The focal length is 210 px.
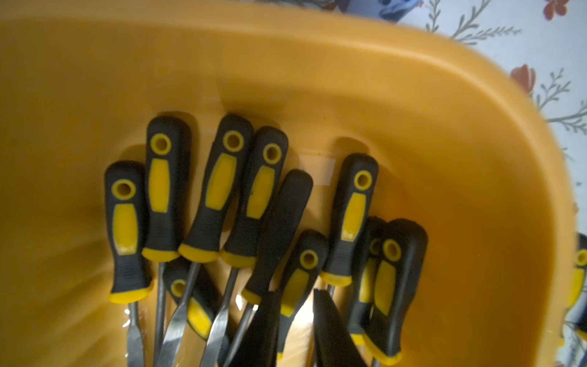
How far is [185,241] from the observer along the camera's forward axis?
8.8 cm

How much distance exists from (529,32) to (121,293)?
23.5cm

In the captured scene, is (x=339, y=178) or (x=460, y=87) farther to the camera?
(x=339, y=178)

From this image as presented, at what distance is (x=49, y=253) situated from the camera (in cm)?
7.9

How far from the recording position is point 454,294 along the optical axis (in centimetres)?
7.3

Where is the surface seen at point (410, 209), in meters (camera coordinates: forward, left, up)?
(0.097, -0.054, -0.012)

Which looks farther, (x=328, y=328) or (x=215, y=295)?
(x=215, y=295)

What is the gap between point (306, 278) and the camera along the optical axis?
92mm

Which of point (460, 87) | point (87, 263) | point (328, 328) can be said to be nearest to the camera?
point (460, 87)

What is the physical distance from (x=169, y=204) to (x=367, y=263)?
9.4 centimetres

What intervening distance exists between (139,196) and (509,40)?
0.20 m

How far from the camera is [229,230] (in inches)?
4.09

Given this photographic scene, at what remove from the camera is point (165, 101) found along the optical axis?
8.0cm

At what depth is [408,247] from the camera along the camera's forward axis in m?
0.08

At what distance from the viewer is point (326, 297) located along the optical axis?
0.277 feet

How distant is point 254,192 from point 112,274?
86 millimetres

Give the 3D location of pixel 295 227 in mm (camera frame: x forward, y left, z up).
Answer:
(93, -1, -19)

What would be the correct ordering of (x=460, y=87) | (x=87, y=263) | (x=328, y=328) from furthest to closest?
(x=87, y=263) > (x=328, y=328) > (x=460, y=87)

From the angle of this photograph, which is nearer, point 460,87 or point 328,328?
point 460,87

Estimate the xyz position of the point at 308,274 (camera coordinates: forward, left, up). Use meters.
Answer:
(0.092, -0.007, -0.038)

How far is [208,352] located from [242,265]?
1.81 inches

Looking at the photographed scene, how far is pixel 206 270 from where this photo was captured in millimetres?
105

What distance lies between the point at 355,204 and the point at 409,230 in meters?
0.02
